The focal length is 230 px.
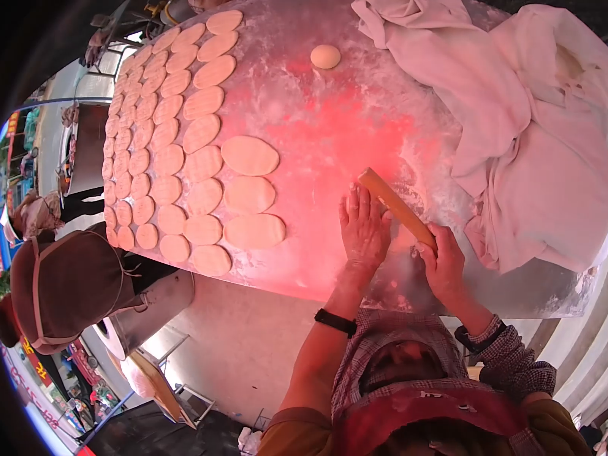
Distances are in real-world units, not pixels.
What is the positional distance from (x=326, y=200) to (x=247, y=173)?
0.606 ft

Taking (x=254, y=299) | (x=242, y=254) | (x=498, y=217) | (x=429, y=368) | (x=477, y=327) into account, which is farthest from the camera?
(x=254, y=299)

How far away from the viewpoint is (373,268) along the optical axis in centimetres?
39.0

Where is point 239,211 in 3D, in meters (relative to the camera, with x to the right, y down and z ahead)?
(-0.148, -0.038, 0.517)

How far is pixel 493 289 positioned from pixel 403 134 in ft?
1.24

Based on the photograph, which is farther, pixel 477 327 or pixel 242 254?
pixel 242 254

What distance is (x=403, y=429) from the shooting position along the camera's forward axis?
144 millimetres

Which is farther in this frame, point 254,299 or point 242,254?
point 254,299

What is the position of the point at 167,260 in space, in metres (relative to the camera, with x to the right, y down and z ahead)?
(-0.438, 0.092, 0.643)

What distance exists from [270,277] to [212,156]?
31.9 centimetres

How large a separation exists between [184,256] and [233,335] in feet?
5.26

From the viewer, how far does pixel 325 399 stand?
0.26 meters

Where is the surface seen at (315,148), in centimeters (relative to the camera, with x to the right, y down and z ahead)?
(1.9, -15.6, 44.1)

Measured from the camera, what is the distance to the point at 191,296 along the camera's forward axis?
1.85m

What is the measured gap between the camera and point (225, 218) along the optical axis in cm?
53.6

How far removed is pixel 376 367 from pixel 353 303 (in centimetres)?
18.0

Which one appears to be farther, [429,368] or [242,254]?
[242,254]

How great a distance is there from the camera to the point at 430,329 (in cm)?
50.9

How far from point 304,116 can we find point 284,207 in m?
0.19

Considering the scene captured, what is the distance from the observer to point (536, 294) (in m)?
0.32

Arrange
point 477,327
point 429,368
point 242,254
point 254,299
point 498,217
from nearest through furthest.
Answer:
point 477,327 < point 498,217 < point 429,368 < point 242,254 < point 254,299

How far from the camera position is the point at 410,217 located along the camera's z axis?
0.33 m

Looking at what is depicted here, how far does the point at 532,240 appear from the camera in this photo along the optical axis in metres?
0.29
